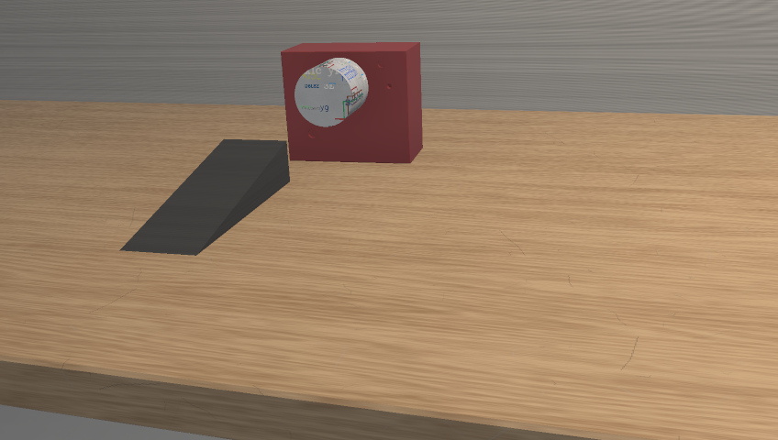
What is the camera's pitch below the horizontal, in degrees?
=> 20°
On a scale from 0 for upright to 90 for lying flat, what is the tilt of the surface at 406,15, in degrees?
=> 0°
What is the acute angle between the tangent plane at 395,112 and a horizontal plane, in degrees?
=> 90°
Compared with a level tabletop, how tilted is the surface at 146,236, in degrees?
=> 12°
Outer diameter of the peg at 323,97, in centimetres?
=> 4.9 cm
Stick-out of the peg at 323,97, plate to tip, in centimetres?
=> 5.0 cm
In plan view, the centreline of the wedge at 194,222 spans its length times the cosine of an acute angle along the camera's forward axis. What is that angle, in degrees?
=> 16°
